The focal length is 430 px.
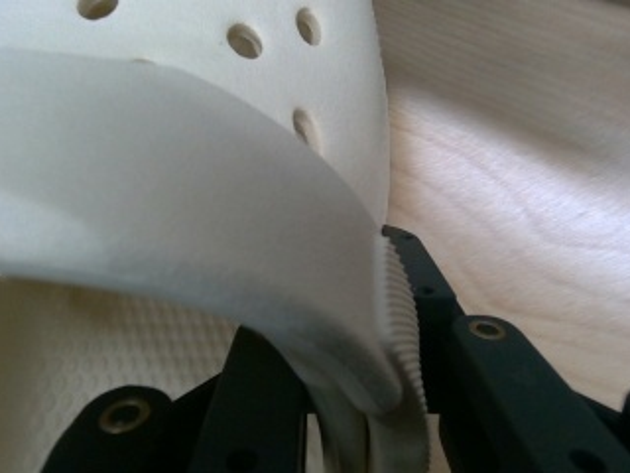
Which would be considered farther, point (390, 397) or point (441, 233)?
point (441, 233)

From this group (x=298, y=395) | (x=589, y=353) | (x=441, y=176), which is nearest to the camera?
(x=298, y=395)

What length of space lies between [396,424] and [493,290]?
80mm

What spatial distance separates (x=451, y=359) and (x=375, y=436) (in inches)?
0.69

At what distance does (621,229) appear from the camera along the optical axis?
124 millimetres

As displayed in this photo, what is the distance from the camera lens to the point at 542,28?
0.139 m

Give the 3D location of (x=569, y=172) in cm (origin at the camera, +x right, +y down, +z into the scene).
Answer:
(7.8, -2.0, 13.1)

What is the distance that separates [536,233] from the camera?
0.131m

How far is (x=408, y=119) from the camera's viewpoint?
0.491ft

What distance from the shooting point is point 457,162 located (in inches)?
5.59

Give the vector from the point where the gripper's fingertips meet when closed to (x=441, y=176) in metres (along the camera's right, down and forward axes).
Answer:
(0.034, -0.026, 0.031)

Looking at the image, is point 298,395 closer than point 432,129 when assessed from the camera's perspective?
Yes

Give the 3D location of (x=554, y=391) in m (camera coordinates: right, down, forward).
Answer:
(0.033, 0.021, 0.059)

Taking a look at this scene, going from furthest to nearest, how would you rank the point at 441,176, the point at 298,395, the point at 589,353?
the point at 441,176
the point at 589,353
the point at 298,395

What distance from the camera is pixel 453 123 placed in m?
0.144

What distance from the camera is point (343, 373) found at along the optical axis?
6.1cm

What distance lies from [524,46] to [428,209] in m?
0.062

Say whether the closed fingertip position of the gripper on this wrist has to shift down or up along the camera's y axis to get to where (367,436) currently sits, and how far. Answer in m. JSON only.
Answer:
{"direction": "down", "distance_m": 0.026}

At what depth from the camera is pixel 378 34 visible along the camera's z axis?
0.519 ft

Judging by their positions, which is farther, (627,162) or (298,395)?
(627,162)

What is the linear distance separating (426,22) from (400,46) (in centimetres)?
1.2

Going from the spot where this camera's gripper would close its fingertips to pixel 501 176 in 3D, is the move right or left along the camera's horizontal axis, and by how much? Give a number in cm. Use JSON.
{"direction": "right", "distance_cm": 5.1}

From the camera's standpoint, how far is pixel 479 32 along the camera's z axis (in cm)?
14.6

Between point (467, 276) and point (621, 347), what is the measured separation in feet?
0.148

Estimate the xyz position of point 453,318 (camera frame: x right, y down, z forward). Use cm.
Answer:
(2.6, 1.5, 7.9)

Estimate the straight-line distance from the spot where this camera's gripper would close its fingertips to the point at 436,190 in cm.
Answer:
4.9

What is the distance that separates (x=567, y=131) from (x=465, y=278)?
56 millimetres
